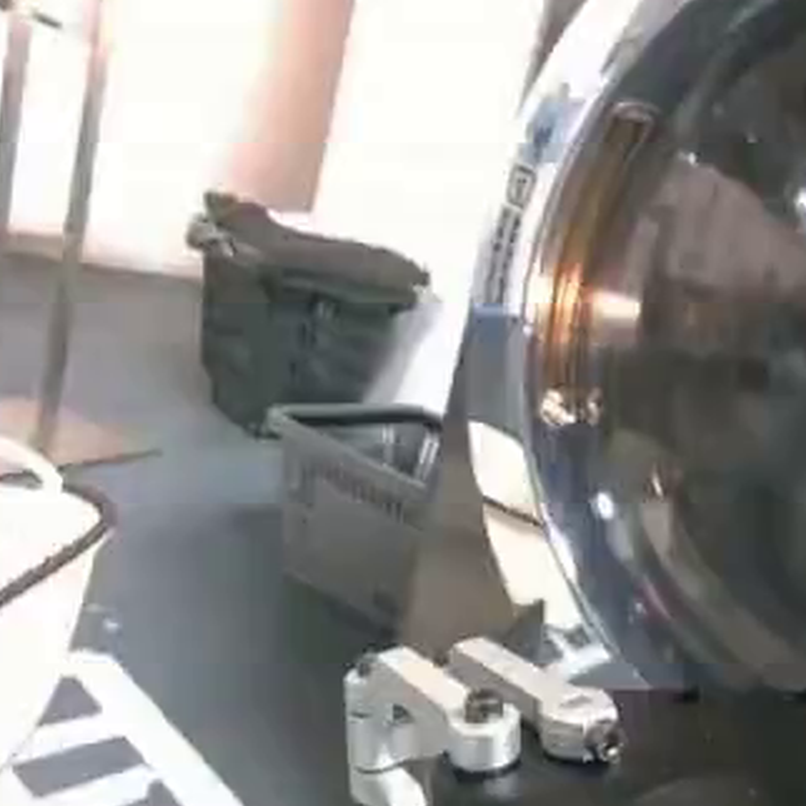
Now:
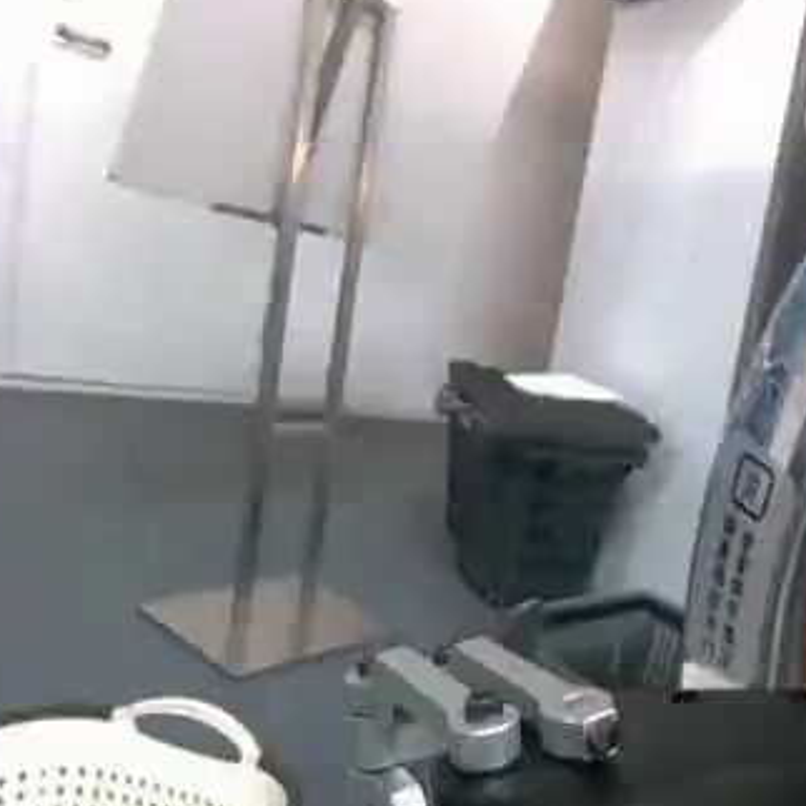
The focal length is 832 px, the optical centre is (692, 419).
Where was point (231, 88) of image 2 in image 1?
out of view
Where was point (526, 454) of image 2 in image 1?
[294, 284]
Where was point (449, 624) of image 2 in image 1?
[211, 451]
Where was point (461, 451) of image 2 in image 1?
[219, 283]
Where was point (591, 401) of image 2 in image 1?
[361, 244]
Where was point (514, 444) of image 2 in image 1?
[279, 272]
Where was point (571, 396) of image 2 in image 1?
[339, 238]
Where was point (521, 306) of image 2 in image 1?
[273, 155]
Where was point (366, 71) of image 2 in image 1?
out of view
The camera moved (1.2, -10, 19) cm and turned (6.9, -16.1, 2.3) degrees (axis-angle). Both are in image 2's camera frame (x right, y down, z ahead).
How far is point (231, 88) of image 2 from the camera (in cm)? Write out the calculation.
In image 1: out of view, so can't triangulate
Estimated depth: about 121.0 cm
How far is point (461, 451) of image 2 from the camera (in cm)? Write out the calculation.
In image 1: (219, 283)
Lens distortion: small
With the camera's turn undone = (219, 283) rotated by (-6.9, 16.1, -2.3) degrees = (493, 406)
Shift in y = 406 - 451 = -45 px
Pixels from centre = 406 - 419 = -13 px
Depth = (focal length * move down - pixels from centre * move ahead) / shift = (832 * (-10) - (-13) * 19) / (-45) = (-8320 - (-247)) / (-45) = -8073 / (-45) = 179.4 cm
